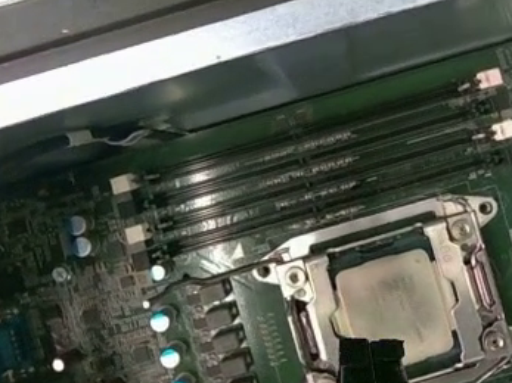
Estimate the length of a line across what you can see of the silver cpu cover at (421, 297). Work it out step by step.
Actual span ~ 8.3 cm
Endpoints: (294, 333), (495, 277)
Span in the image = sqrt((495 - 294)**2 + (333 - 277)**2) = 209 px
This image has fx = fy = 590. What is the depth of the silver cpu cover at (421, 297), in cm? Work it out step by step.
Depth = focal length * actual span / span in the image = 590 * 8.3 / 209 = 23.4 cm
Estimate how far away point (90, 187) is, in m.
0.242
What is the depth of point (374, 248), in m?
0.235
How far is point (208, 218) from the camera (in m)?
0.239
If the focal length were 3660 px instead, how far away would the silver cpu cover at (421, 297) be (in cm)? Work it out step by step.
Depth = focal length * actual span / span in the image = 3660 * 8.3 / 209 = 145.3 cm
